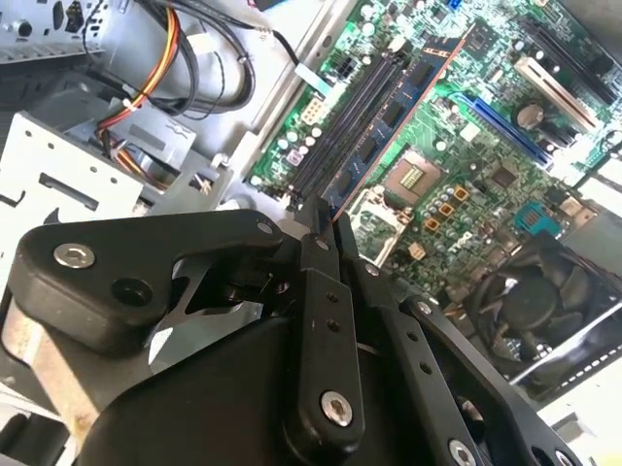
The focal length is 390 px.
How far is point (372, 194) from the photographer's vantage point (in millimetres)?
343

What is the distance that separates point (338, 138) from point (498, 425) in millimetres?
261

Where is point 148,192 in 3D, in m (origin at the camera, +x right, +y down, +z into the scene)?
(-0.103, -0.025, 0.243)

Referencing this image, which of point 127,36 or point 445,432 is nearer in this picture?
point 445,432

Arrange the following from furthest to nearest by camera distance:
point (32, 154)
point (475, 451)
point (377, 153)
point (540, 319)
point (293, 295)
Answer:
point (540, 319) → point (32, 154) → point (377, 153) → point (293, 295) → point (475, 451)

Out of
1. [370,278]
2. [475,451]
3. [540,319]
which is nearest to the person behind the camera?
[475,451]

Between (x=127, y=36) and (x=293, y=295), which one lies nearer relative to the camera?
(x=293, y=295)

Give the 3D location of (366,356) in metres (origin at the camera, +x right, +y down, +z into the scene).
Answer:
(0.013, 0.029, 0.088)

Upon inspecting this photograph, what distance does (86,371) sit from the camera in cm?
6.2

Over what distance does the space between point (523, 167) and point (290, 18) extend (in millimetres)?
232

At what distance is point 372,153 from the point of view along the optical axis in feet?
0.490

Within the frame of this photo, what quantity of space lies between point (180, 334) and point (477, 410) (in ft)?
0.829

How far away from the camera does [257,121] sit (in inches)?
12.92

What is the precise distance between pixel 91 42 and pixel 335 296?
0.298 metres

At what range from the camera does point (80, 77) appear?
262 millimetres

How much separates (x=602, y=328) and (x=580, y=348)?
0.060ft

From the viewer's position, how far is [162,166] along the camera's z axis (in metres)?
0.320

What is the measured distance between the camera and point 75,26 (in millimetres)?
255

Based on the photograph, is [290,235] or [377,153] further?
[377,153]

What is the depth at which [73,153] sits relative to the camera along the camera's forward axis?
178 mm

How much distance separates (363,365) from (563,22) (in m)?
0.319

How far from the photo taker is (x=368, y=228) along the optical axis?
14.30 inches

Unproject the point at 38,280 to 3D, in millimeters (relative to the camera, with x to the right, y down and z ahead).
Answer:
(-44, 8, 62)
